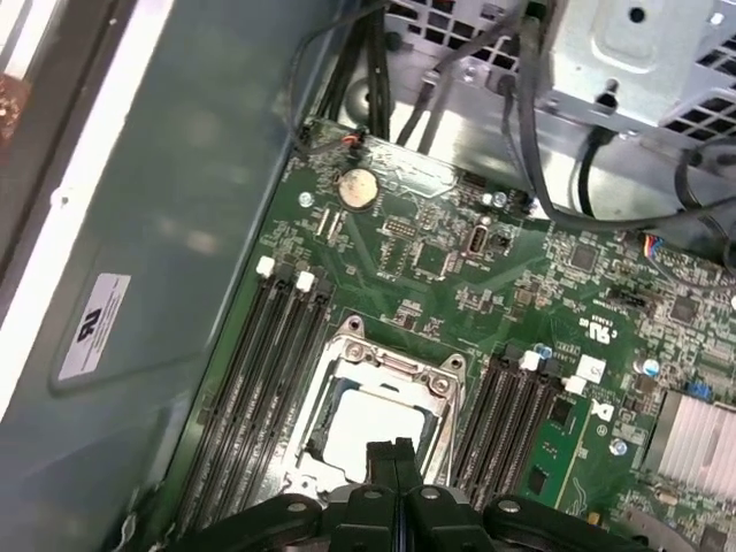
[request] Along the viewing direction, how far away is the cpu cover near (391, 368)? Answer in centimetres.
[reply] 22.8
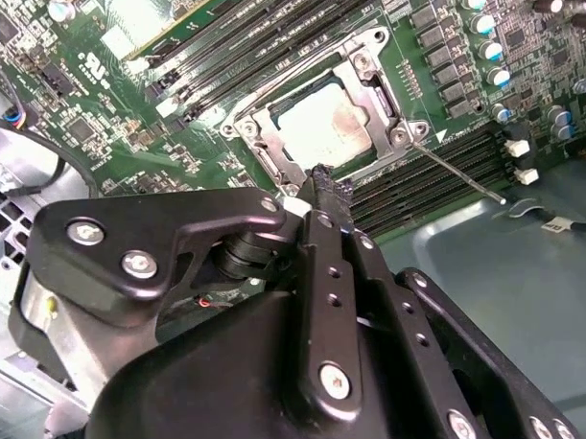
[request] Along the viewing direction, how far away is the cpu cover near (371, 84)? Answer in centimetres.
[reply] 20.1
